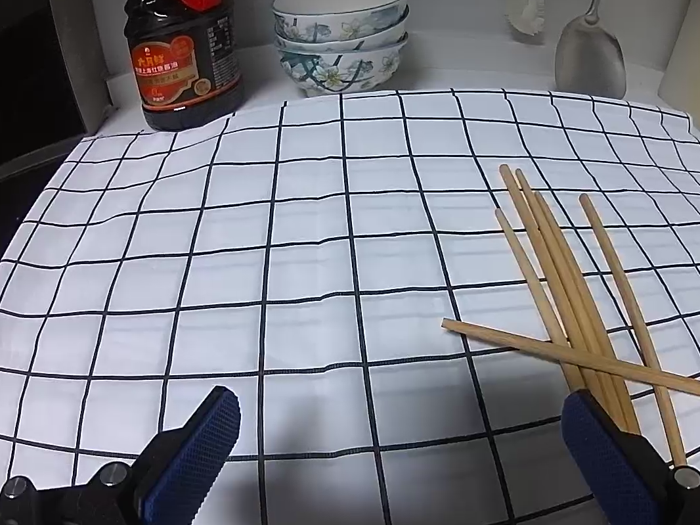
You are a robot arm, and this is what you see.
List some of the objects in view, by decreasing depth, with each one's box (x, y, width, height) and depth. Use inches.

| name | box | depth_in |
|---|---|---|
| floral ceramic bowl | [279, 35, 129, 60] | 11.5 |
| floral ceramic bowl | [275, 8, 133, 47] | 11.2 |
| wooden chopstick | [527, 193, 113, 241] | 7.3 |
| wooden chopstick | [495, 208, 90, 184] | 6.8 |
| wooden chopstick | [500, 165, 110, 246] | 6.7 |
| wooden chopstick | [579, 194, 108, 273] | 5.7 |

